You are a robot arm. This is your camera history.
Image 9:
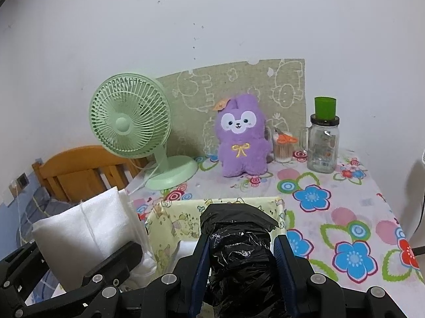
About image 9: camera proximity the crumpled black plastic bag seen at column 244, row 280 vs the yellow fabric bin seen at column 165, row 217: The crumpled black plastic bag
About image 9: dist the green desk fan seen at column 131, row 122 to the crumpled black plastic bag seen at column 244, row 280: 41 cm
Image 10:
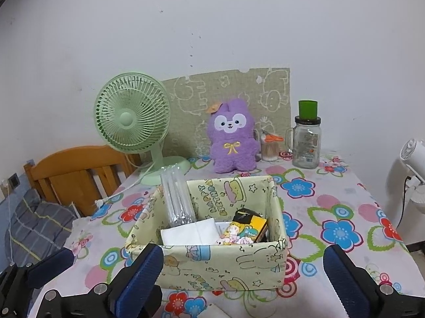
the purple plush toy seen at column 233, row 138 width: 12 cm
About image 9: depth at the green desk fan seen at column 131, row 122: 37 cm
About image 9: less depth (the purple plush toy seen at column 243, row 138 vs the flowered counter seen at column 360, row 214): The flowered counter
